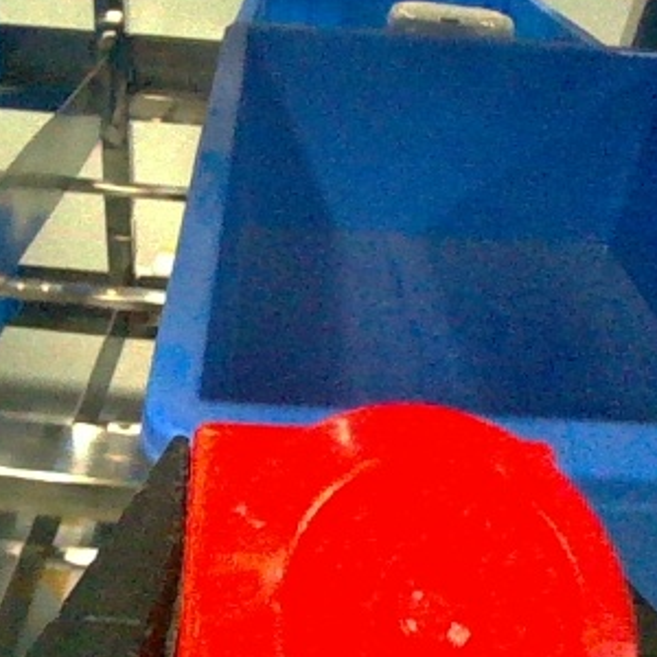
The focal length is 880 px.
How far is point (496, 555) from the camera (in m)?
0.062
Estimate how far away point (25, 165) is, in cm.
76.4
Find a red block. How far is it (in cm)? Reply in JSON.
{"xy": [401, 596], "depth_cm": 6.3}
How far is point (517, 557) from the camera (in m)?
0.062
